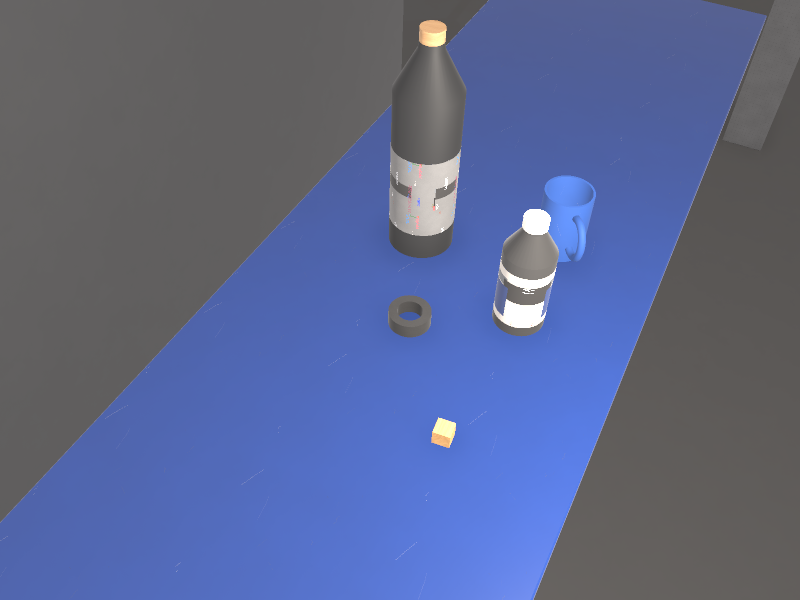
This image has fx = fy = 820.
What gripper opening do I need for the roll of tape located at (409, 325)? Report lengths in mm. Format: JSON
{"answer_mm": 51}
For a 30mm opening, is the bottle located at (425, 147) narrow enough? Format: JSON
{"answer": false}
